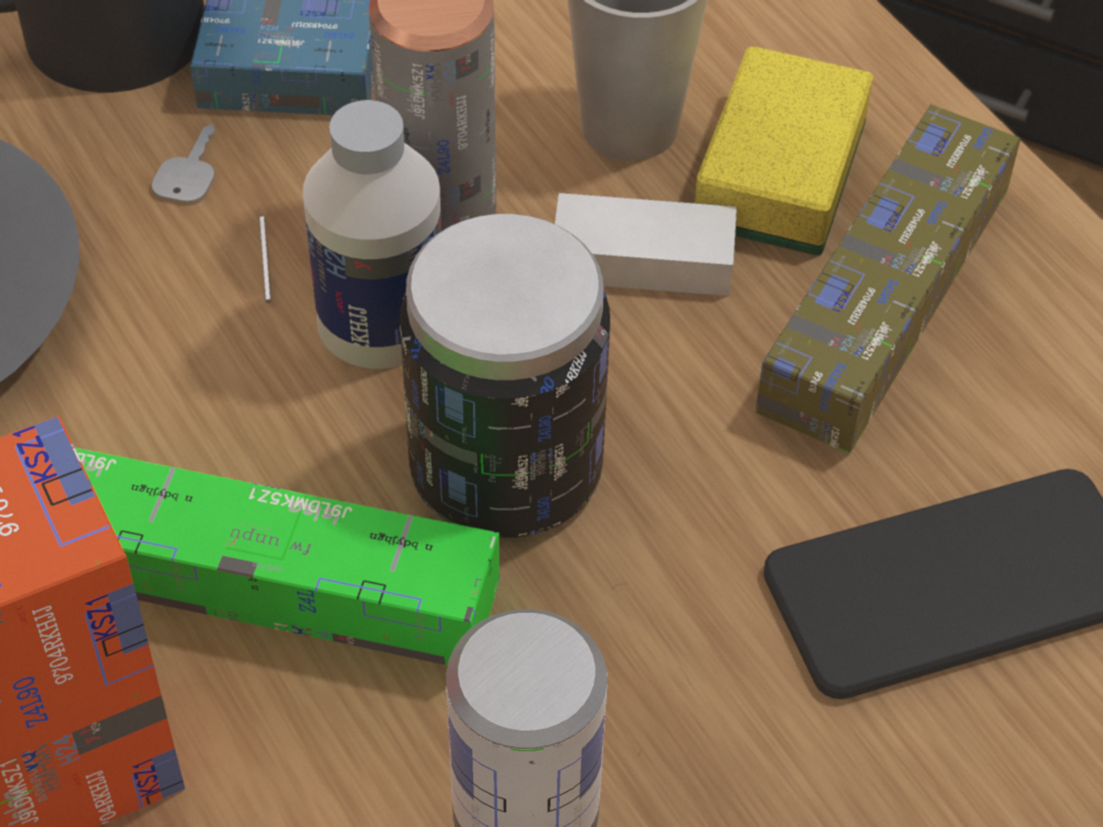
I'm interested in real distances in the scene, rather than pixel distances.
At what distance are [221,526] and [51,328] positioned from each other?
5.88 inches

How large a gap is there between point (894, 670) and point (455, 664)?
0.733 feet

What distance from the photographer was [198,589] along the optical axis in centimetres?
85.8

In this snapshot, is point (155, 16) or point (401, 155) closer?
point (401, 155)

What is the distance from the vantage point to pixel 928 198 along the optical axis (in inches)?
38.29

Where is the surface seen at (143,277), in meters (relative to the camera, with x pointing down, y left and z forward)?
(-0.062, 0.187, 0.986)

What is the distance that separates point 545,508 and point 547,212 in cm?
18.9

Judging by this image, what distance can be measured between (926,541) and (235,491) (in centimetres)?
28.5

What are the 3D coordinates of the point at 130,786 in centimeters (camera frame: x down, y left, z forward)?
(13.9, 15.8, 80.3)

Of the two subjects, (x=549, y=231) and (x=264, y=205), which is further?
(x=264, y=205)

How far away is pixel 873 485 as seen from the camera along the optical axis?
918 mm

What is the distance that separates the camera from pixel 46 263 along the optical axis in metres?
0.972

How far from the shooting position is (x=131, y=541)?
85.0 centimetres

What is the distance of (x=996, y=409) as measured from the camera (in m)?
0.944

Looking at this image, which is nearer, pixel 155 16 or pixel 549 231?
pixel 549 231

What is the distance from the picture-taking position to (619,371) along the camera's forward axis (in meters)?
0.955

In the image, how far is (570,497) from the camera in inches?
34.88
